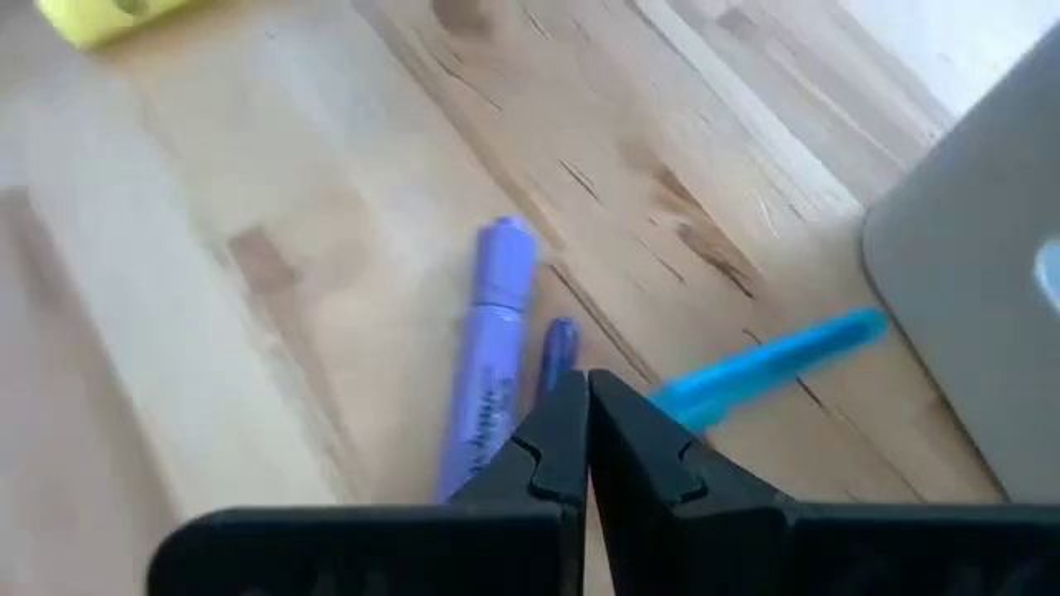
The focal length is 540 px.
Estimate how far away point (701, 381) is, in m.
0.153
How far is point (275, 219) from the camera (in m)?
0.171
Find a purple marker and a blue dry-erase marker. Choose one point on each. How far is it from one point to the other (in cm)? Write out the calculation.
Purple marker: at (505, 259), depth ≈ 15.2 cm
Blue dry-erase marker: at (693, 398), depth ≈ 15.1 cm
Gap across the image ≈ 6.6 cm
Depth gap = 15.2 - 15.1 = 0.1 cm
Distance = sqrt(gap across the image^2 + depth gap^2) = sqrt(6.6^2 + 0.1^2) = 6.6 cm
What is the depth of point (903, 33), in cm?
19.8
